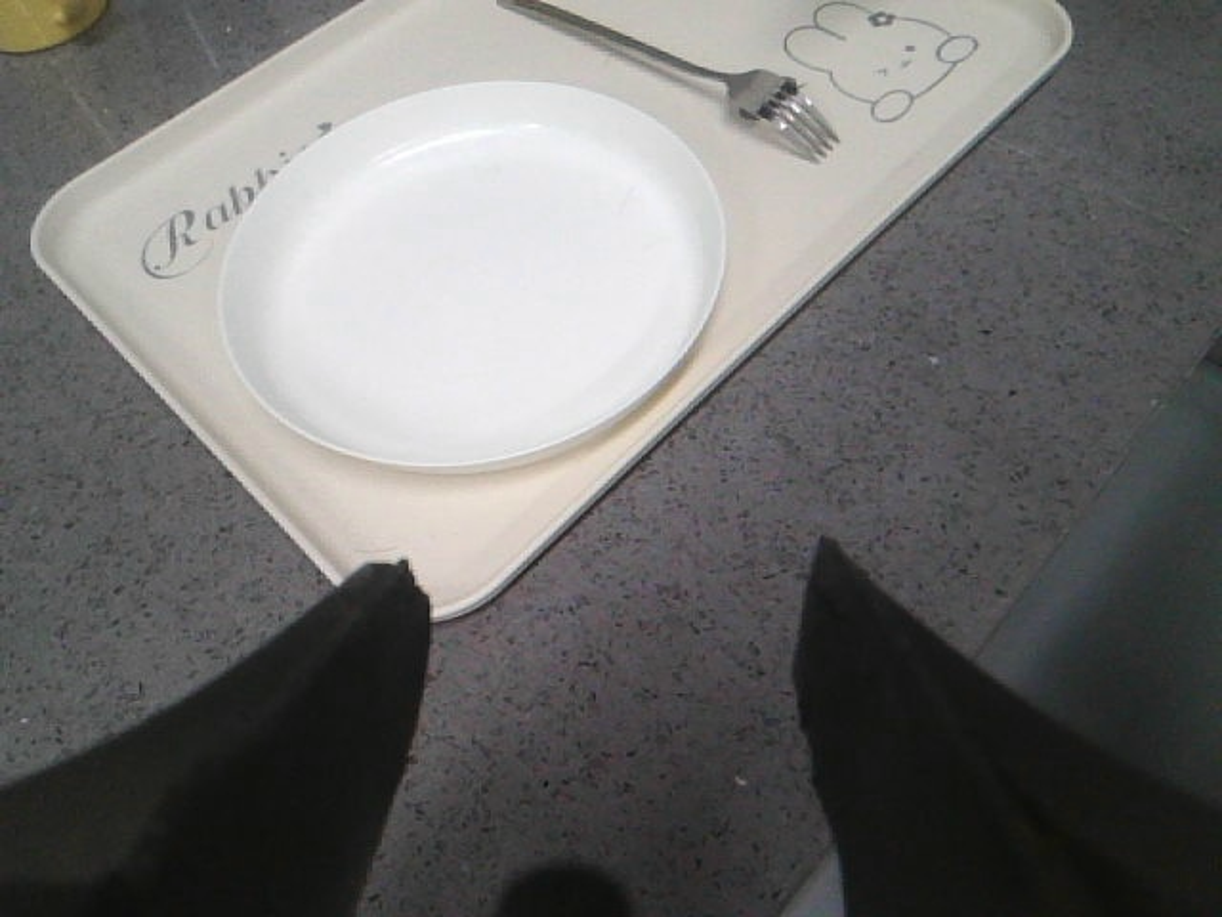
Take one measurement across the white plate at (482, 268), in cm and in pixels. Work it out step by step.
Physical size ≈ 18.2 cm
Edges: (222, 276), (720, 276)
Size in pixels = 720 − 222 = 498 px
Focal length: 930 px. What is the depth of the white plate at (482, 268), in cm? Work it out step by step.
Distance from the camera = focal length × physical size / size in pixels = 930 × 18.2 / 498 = 34.0 cm
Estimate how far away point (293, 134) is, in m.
0.42
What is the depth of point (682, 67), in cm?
40.8
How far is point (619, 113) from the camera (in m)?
0.38
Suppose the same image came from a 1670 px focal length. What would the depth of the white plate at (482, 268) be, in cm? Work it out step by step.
Distance from the camera = focal length × physical size / size in pixels = 1670 × 18.2 / 498 = 61.0 cm
